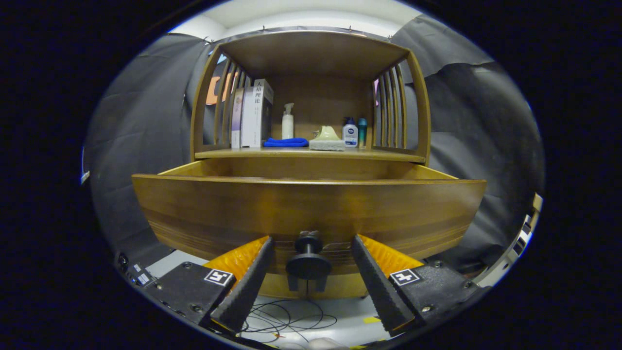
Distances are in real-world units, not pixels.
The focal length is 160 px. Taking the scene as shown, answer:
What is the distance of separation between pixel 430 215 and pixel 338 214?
117 mm

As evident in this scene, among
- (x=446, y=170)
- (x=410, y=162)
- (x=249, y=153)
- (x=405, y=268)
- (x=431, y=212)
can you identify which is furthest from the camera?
(x=446, y=170)

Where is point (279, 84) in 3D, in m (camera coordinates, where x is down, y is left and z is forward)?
(-0.456, 0.153, 0.543)

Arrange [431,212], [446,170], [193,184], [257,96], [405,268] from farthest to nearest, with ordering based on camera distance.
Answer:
[446,170], [257,96], [431,212], [193,184], [405,268]

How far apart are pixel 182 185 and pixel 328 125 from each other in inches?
22.91

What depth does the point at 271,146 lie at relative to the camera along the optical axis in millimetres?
470

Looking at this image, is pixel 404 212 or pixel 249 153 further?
pixel 249 153

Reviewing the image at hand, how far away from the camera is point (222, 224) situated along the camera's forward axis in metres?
0.134

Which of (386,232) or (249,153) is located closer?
(386,232)

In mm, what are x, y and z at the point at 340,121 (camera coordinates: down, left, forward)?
(-265, -103, 604)

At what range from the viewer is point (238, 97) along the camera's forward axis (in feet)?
1.335

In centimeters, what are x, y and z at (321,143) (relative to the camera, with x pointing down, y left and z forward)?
(-7.6, -1.3, 30.3)

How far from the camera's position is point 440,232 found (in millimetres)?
155

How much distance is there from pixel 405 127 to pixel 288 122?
408 mm

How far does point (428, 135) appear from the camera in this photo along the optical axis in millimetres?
276

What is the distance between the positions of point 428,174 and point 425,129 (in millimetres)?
133

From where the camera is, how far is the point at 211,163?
298 mm

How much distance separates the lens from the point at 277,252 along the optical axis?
145mm

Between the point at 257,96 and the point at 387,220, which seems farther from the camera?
the point at 257,96

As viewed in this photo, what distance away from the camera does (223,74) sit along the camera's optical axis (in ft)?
1.011

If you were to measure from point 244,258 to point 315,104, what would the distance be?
0.641 meters

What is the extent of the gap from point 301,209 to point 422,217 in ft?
0.450

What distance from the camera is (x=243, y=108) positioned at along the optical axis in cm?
42.3
